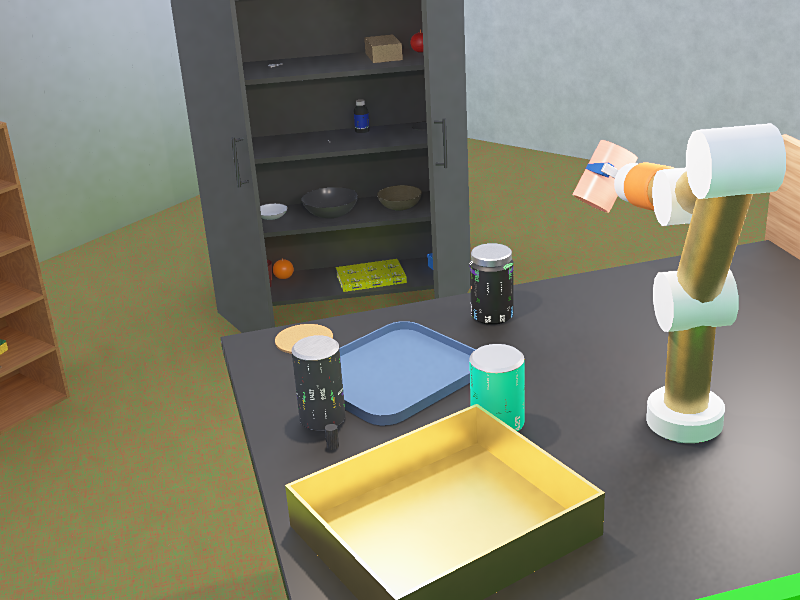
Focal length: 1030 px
What's the depth of the jar @ x=492, y=283 in this frame in feet? Round it. Just the number. -> 5
What's the depth of the bin @ x=445, y=511 in this frame in feet? Round it. Just the number. -> 4
What distance is the can @ x=318, y=382 from the camera at in feet? Round it. Just the number. -> 5
Depth estimate for the tray @ x=401, y=371, please. (in feet) Round it. Just the number. -> 5
For this image, determine the depth of point x=546, y=43. (in feet) Round it. Just the number. -> 15
Is point x=260, y=522 further away from the camera than point x=382, y=505? Yes or no? -> yes
Along the viewing direction, how far away is point x=460, y=585 in feet? Round it. Just the number. -> 4
Under 5 feet from the camera, point x=27, y=237? Yes or no? -> no
